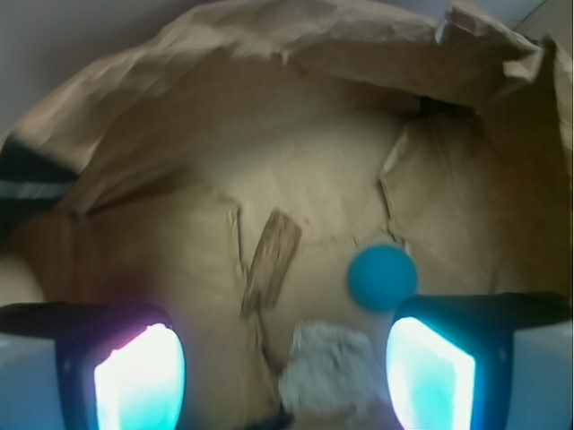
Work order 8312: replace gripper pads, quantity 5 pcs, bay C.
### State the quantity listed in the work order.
5 pcs

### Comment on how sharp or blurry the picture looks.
The picture is somewhat soft and blurry, with little fine detail visible.

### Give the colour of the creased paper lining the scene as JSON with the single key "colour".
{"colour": "brown"}

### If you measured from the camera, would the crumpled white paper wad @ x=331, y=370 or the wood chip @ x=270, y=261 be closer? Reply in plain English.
The crumpled white paper wad is closer.

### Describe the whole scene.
The camera looks down onto creased brown paper with a raised, crumpled edge. A small piece of wood, a round blue object and a pale crumpled wad lie on it. Two brightly glowing gripper fingers show at the bottom corners.

